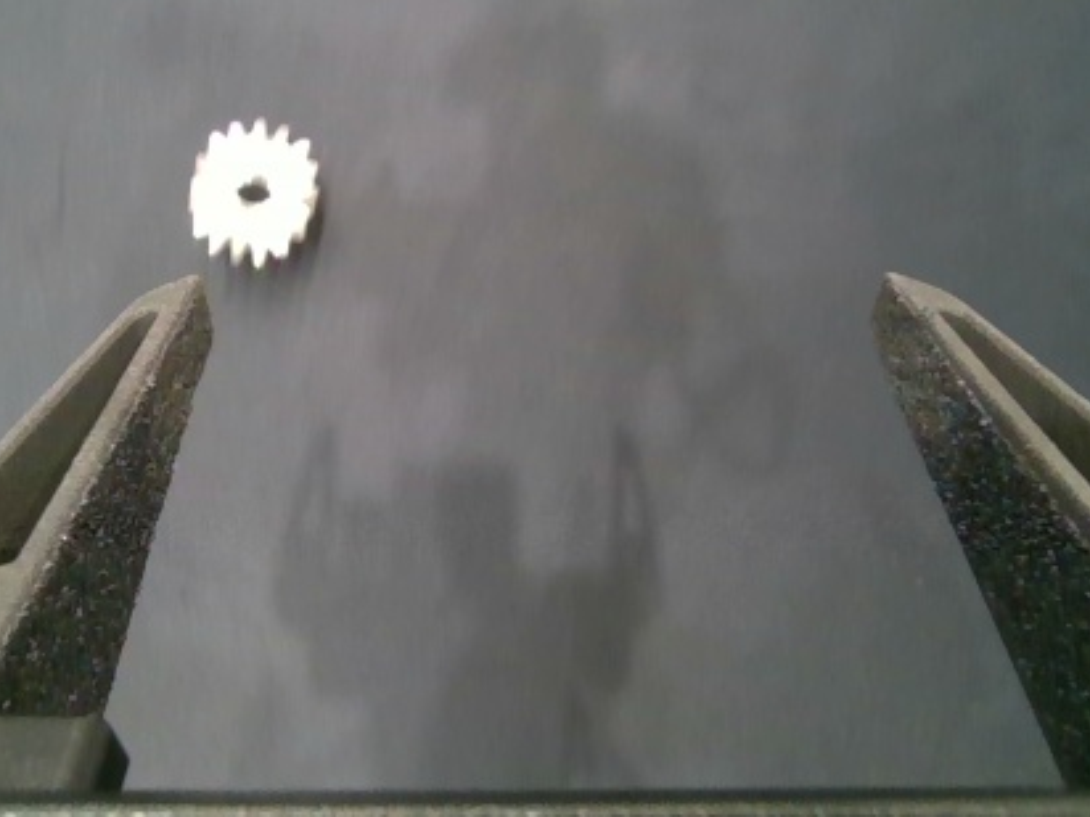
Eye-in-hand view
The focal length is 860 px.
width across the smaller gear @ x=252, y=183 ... 4 cm.
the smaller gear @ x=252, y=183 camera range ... 29 cm.
